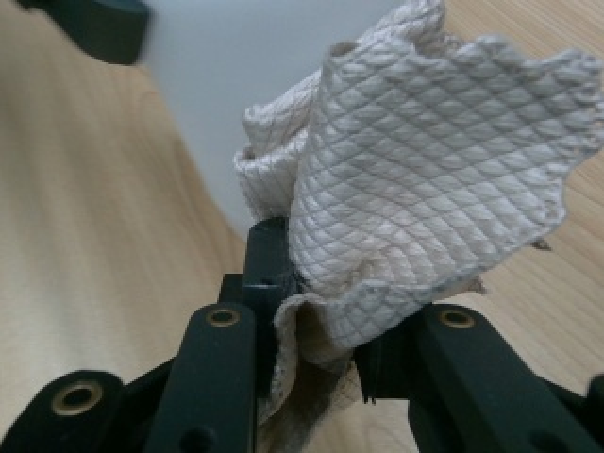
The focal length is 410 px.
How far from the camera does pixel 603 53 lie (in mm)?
205

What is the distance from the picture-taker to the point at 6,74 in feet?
0.805

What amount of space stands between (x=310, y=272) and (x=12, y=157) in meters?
0.218

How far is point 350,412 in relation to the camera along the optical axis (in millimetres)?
145

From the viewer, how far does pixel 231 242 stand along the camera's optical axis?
0.178 metres

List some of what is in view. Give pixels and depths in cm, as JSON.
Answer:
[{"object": "beige quilted cloth", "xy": [418, 189], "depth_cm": 6.2}]

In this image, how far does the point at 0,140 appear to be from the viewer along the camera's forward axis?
0.221m

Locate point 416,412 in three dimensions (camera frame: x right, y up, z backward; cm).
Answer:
(2.0, -3.2, -7.3)

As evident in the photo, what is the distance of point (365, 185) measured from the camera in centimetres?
6.2

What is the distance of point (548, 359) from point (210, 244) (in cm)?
13.6

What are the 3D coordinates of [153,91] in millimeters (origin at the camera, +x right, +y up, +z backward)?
(-83, 76, -224)

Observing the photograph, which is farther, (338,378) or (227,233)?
(227,233)

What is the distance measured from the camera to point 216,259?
175 millimetres

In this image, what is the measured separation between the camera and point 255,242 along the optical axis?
3.35 inches

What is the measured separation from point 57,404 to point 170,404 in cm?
1.6

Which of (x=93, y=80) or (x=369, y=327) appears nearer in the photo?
(x=369, y=327)

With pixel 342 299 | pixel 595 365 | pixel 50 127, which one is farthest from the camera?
pixel 50 127

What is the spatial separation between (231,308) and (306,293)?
14 mm
